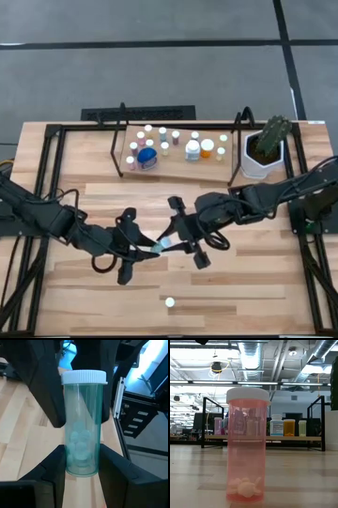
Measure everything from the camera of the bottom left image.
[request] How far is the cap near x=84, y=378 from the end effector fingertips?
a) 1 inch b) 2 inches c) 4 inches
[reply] b
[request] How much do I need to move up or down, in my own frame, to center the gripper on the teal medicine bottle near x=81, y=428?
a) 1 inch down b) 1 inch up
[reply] b
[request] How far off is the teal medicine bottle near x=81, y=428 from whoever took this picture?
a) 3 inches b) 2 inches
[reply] a
